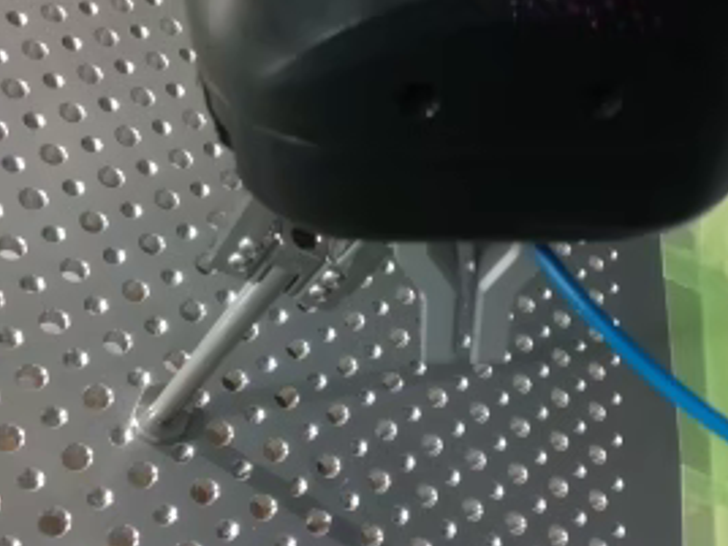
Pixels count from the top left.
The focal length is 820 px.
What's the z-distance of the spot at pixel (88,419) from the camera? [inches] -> 10.2 inches
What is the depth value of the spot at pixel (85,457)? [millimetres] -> 256 millimetres
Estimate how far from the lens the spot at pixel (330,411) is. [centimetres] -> 30.1 centimetres
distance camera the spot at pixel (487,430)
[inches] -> 12.9 inches
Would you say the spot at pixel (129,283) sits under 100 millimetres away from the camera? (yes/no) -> no
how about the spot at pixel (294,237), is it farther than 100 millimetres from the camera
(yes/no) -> yes
